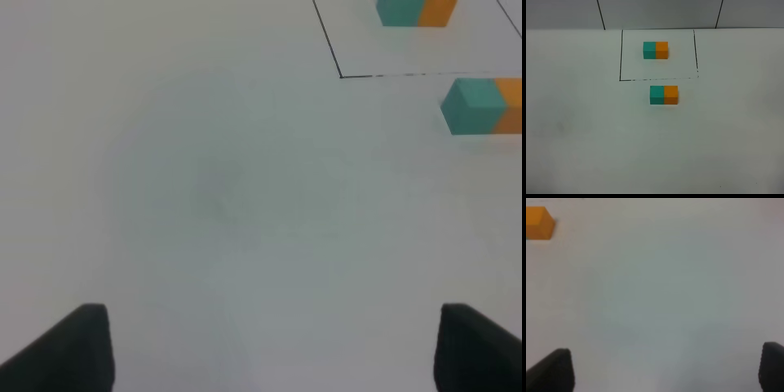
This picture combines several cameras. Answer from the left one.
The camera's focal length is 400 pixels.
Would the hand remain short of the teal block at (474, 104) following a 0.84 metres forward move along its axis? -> nope
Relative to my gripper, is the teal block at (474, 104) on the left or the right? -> right
